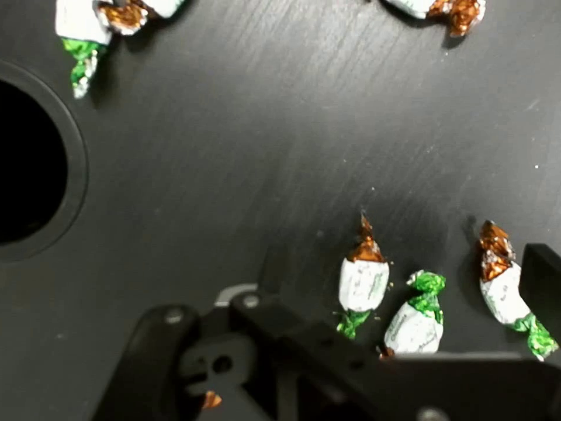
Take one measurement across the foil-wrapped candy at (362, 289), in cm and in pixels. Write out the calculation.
True span ≈ 4.5 cm
Edges: (357, 327), (371, 225)
Span in the image = √((371 - 357)² + (327 - 225)²) = 103 px
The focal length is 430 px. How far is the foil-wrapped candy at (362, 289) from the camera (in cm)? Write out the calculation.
Depth = focal length · true span / span in the image = 430 · 4.5 / 103 = 18.8 cm
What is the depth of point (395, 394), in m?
0.07
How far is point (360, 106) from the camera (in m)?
0.18
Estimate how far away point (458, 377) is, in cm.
9.0
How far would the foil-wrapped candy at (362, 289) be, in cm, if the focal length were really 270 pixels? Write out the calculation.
Depth = focal length · true span / span in the image = 270 · 4.5 / 103 = 11.8 cm
